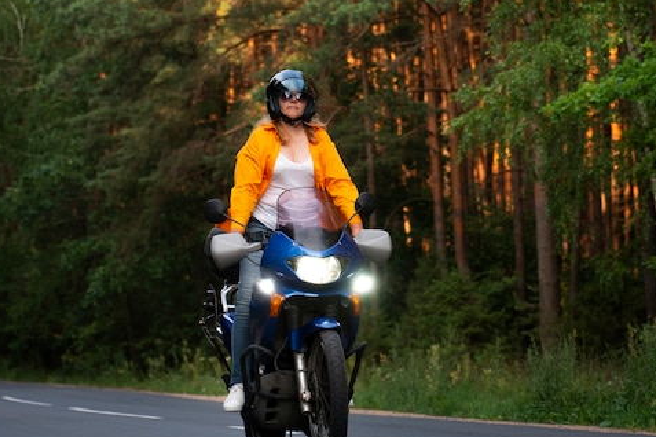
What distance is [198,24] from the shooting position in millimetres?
69298

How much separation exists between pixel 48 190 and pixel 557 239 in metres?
21.2

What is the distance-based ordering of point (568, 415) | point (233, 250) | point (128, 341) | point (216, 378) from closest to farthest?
point (233, 250) < point (568, 415) < point (216, 378) < point (128, 341)

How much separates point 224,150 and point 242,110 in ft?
3.78

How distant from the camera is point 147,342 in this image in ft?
258

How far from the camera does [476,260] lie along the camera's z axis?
7073 centimetres

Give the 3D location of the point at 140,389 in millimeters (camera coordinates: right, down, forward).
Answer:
(-3940, 3607, 59092)

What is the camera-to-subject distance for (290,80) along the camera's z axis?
17759 mm

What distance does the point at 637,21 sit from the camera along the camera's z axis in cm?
4338

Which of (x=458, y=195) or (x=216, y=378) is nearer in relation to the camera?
(x=216, y=378)

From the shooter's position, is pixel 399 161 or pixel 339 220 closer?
pixel 339 220

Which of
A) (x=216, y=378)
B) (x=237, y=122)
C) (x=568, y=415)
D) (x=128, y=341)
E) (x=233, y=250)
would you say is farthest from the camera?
(x=128, y=341)

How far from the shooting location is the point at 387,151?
69.4m

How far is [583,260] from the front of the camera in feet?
219

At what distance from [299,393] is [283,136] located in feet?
5.89

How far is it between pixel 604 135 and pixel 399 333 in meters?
15.3

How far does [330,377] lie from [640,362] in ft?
36.2

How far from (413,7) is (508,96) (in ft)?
89.2

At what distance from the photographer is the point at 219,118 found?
239 ft

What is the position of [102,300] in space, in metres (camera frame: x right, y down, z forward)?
(-6.12, 2.22, 76.14)

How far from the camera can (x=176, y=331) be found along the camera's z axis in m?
78.1

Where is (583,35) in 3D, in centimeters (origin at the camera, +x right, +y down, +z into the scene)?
(374, -268, 4109)

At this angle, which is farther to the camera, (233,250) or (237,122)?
(237,122)
